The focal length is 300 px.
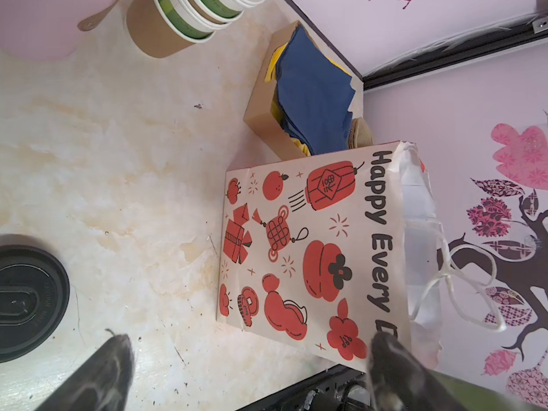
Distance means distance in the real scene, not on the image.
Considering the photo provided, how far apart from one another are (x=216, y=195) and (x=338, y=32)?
57.2cm

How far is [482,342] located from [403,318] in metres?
0.611

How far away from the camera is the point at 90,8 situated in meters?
0.203

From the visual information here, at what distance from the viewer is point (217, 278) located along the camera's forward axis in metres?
0.438

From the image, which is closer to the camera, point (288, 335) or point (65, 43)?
point (65, 43)

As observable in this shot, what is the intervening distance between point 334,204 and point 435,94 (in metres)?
0.704

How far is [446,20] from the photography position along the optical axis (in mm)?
733

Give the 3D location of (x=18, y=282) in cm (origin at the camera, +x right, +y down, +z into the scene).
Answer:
(-21.7, 6.1, 23.6)

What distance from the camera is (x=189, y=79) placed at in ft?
1.330

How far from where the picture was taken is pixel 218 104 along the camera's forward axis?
0.447 m

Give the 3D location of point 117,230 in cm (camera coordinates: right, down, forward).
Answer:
(-18.0, 2.6, 32.5)

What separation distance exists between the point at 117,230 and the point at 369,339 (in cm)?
27.9

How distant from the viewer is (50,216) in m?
0.275

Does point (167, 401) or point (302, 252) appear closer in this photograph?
point (302, 252)

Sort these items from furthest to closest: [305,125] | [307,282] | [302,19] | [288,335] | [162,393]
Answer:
[302,19], [305,125], [162,393], [288,335], [307,282]

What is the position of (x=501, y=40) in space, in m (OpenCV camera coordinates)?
(0.541, -0.373, 0.737)

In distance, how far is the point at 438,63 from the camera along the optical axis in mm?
820

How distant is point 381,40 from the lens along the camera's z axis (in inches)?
31.30

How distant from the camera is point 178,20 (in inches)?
10.96

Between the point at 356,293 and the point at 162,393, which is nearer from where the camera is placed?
the point at 356,293

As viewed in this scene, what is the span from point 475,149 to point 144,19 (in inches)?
30.91

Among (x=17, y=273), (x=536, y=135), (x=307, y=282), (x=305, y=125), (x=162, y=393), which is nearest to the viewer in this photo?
(x=17, y=273)

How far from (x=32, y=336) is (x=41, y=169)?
141mm
